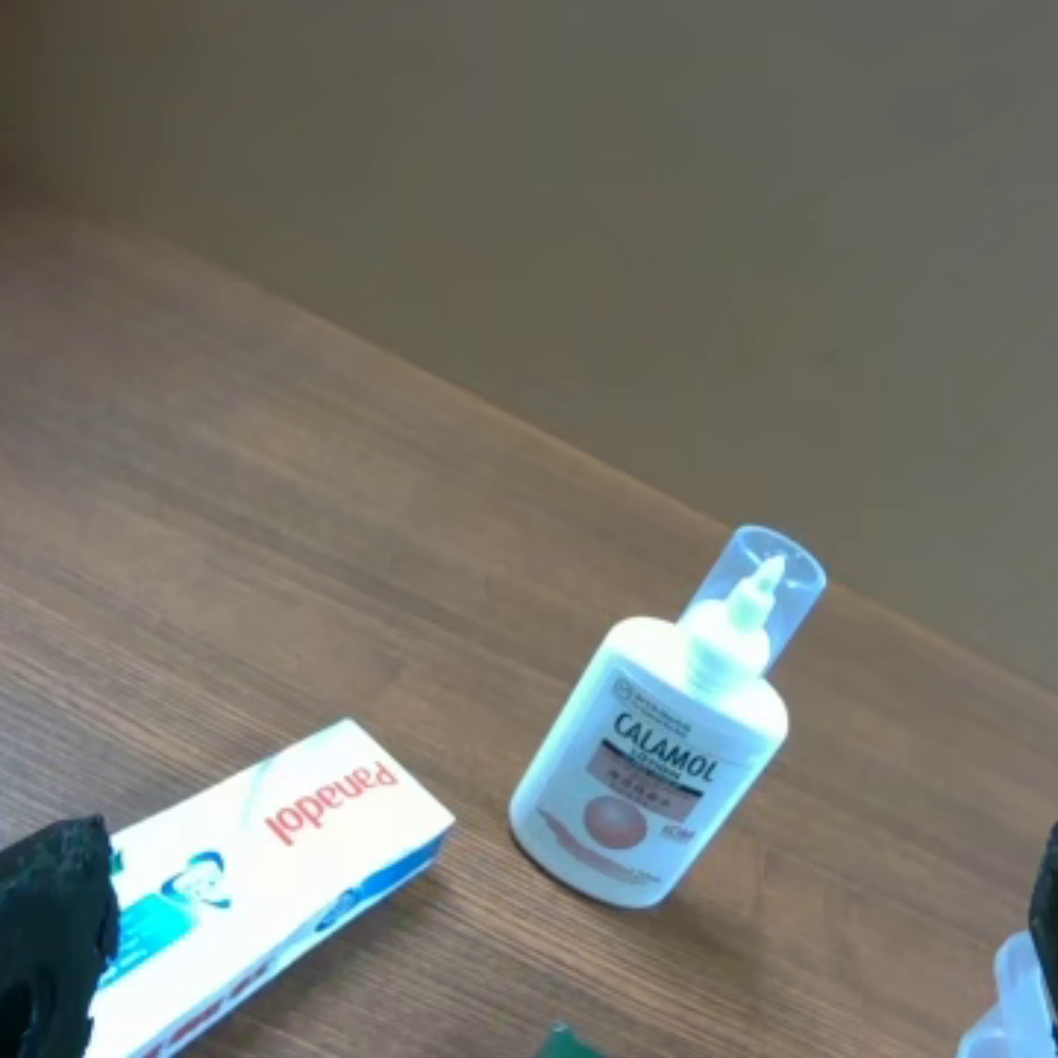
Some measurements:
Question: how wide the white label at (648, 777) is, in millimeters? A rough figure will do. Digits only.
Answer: 50

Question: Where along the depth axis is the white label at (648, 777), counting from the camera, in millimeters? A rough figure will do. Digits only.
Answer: 294

